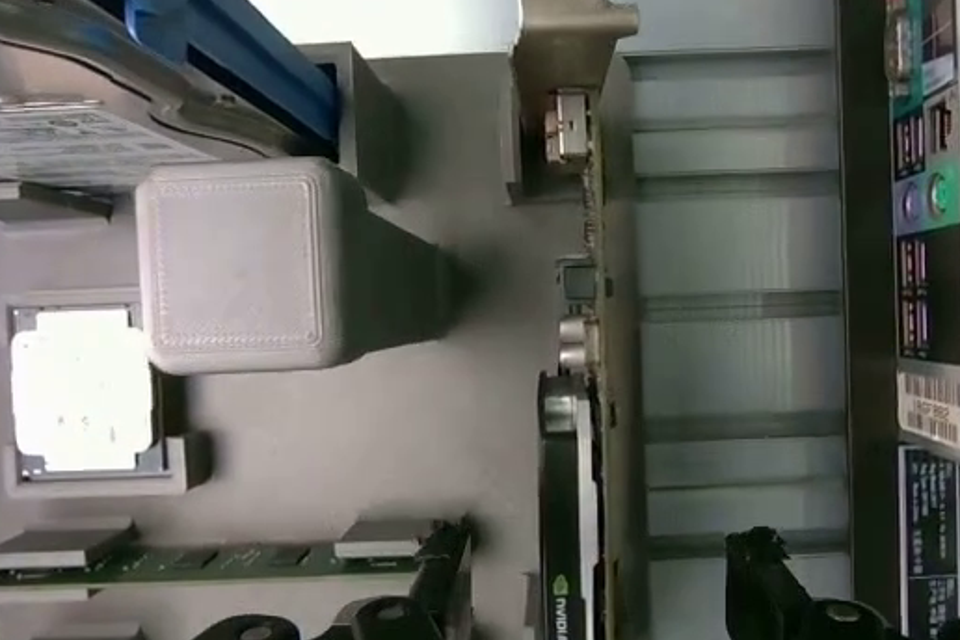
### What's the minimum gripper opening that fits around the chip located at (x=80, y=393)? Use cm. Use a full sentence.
The physical width of the chip located at (x=80, y=393) comes out to 4.7 centimeters.

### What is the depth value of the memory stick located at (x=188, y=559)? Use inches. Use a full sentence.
From the viewpoint of this photo, the memory stick located at (x=188, y=559) is 8.9 inches away.

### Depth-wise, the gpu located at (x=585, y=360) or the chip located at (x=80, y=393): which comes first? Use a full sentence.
Of the gpu located at (x=585, y=360) and the chip located at (x=80, y=393), the shallower in depth is the gpu.

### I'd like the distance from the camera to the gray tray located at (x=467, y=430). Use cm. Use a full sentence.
The gray tray located at (x=467, y=430) has a depth from the camera of 24.1 centimeters.

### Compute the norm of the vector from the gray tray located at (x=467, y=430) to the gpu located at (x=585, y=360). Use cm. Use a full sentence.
The straight-line distance between the gray tray located at (x=467, y=430) and the gpu located at (x=585, y=360) is 8.7 centimeters.

